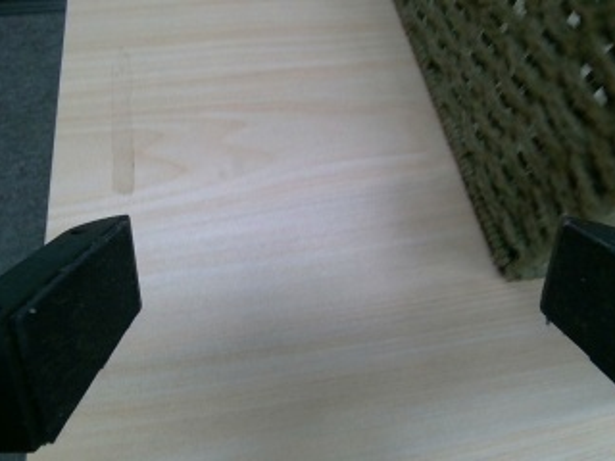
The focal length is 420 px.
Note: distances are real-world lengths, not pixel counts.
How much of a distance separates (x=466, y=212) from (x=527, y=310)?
0.048 m

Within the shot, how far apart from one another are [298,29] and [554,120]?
0.490ft

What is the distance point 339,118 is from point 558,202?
107mm

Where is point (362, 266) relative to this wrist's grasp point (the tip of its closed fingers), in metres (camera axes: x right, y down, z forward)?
(0.012, 0.013, 0.063)

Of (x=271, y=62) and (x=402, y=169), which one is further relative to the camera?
(x=271, y=62)

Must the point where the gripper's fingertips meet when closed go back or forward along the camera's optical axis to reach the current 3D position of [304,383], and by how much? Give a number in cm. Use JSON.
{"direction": "forward", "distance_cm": 4.3}

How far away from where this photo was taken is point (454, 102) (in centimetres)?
19.1

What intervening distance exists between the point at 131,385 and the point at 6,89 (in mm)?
1140

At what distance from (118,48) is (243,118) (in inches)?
3.22

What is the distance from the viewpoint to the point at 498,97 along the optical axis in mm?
159

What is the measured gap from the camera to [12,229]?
0.848 meters

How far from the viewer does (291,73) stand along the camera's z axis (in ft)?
0.710

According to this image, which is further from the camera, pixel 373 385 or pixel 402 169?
pixel 402 169

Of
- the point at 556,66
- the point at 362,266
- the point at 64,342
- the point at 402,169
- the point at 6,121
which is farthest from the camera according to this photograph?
the point at 6,121

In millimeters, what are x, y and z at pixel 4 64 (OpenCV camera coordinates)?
(-749, -412, 1031)

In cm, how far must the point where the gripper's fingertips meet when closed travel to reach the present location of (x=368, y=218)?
7.4

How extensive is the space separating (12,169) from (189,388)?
98.2cm

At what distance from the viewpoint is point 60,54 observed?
41.25 inches

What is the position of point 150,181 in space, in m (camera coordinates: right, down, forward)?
(-0.070, -0.022, 0.187)

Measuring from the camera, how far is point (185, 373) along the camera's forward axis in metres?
0.155

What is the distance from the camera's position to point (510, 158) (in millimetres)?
157

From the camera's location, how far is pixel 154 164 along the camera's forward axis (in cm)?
19.1

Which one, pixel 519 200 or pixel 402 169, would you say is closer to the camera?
pixel 519 200

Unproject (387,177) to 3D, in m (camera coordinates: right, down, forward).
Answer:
(0.037, -0.024, 0.192)

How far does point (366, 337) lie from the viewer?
0.162 m

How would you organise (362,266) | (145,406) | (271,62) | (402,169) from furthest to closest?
(271,62) → (402,169) → (362,266) → (145,406)

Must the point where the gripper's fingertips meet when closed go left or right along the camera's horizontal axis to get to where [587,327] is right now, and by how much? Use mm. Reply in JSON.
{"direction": "right", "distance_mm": 43}
